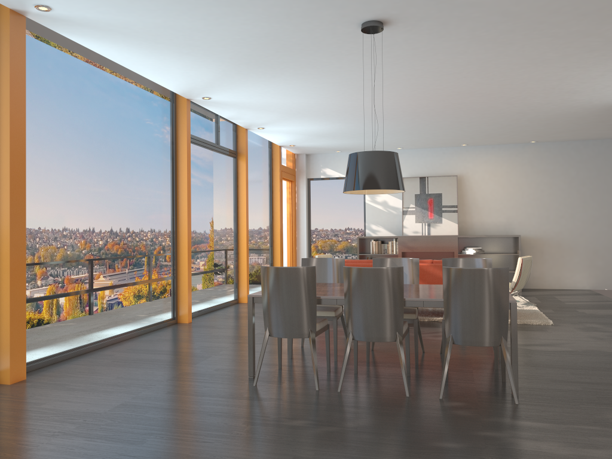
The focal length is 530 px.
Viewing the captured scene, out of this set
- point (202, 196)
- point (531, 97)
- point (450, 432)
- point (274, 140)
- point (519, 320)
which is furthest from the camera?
point (274, 140)

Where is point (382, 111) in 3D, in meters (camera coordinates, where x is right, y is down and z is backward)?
(1.20, -1.79, -8.35)

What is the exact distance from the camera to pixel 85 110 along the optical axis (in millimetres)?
5651

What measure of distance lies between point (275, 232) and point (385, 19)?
7122mm

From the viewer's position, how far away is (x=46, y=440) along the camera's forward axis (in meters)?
3.18

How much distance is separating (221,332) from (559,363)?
12.6 ft

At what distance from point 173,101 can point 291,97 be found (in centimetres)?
167

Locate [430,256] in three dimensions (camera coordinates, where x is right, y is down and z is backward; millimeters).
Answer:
(2655, 681, -11346)

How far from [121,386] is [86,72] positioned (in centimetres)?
336

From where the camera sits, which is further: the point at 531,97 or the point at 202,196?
the point at 202,196

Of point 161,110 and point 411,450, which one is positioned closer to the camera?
point 411,450

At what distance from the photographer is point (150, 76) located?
20.9 ft

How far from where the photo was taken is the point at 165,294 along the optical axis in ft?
23.6

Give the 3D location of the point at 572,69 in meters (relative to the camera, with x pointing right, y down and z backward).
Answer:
(3.15, -1.85, -6.28)

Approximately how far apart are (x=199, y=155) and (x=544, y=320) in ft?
18.0

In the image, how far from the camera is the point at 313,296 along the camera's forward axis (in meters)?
4.27

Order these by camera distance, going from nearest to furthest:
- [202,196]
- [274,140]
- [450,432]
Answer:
[450,432], [202,196], [274,140]

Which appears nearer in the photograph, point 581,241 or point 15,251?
point 15,251

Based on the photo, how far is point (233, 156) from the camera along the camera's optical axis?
9436 mm

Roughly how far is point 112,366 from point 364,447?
2921mm

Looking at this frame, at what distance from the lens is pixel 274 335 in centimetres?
434

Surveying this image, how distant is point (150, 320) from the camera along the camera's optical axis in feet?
22.4

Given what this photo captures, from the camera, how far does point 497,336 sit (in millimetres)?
3885
